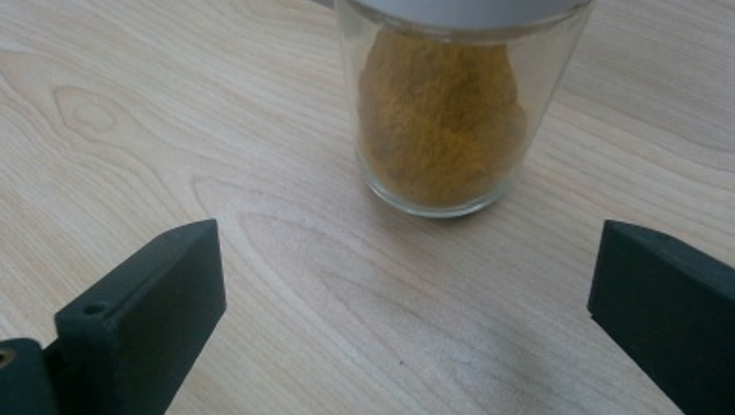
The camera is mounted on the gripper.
Does the spot at (230, 36) appear closer to the camera than the spot at (566, 269) in this picture? no
Report the depth value at the spot at (265, 406). Round it. Write numbers in words. nine centimetres
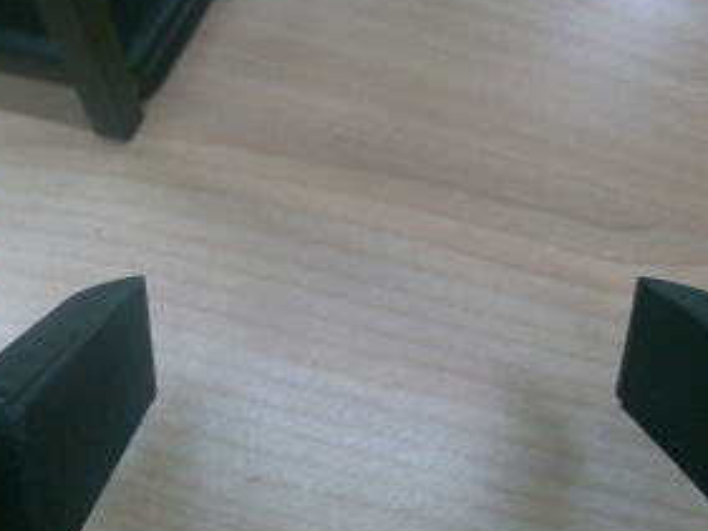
Does the rack at (89, 49) appear closer to the camera than the spot at (293, 139) in this picture? yes
Report the depth value at the spot at (573, 451). Round it. Write numbers in words. nine centimetres
